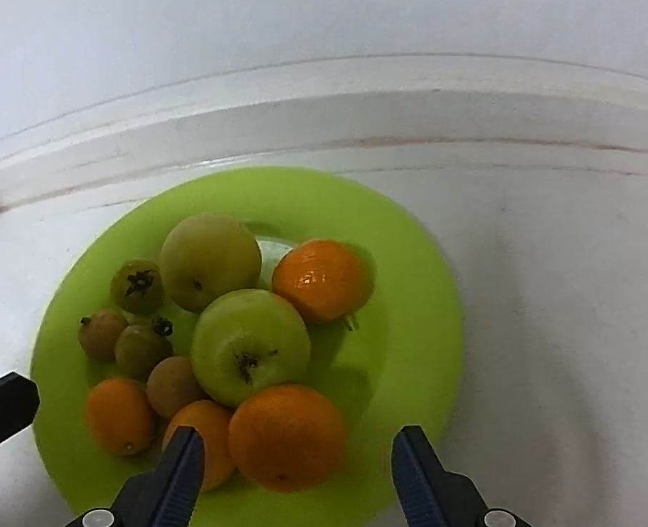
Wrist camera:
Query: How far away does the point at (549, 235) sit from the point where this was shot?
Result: 240 mm or so.
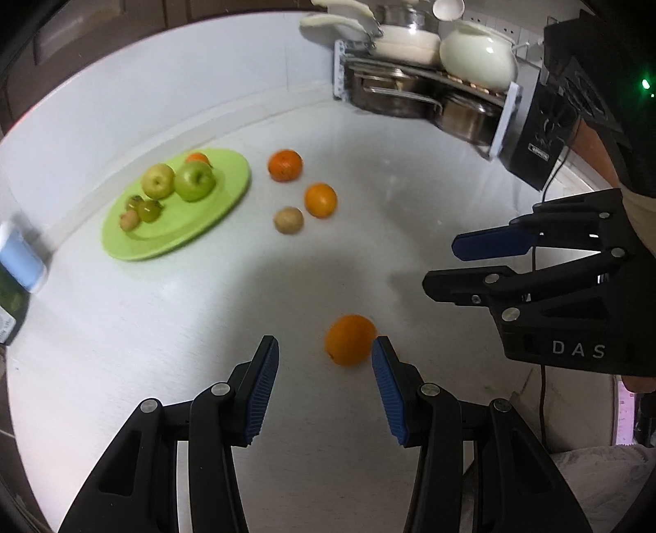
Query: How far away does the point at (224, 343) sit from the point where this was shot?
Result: 178 mm or so.
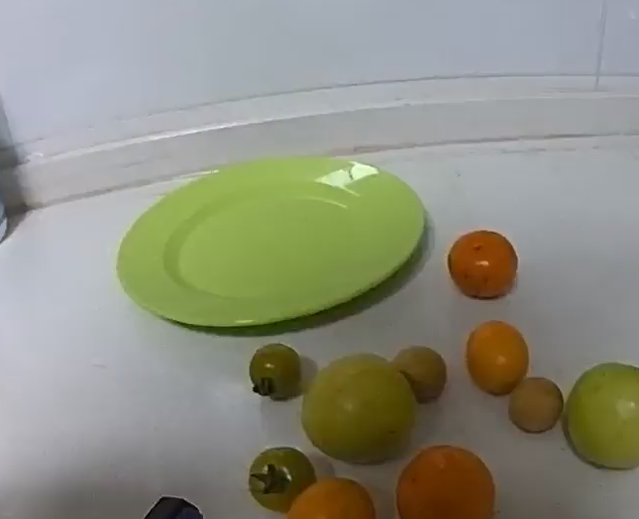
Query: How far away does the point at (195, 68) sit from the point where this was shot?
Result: 535 mm or so.
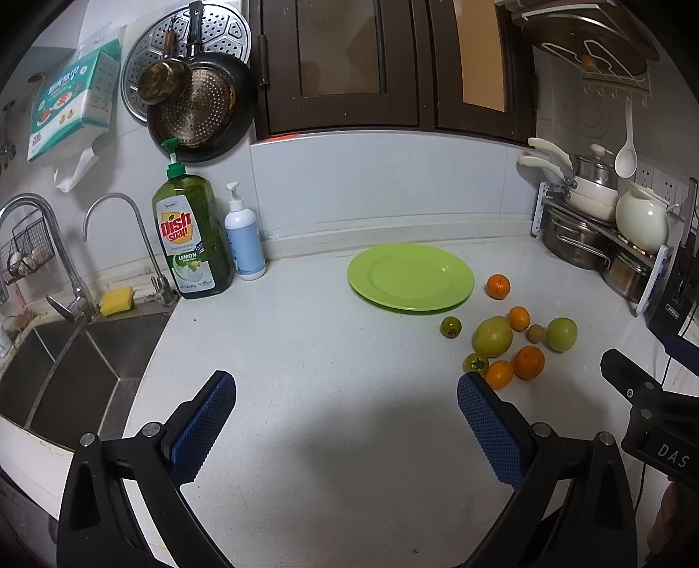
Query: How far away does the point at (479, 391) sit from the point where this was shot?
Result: 90 mm or so.
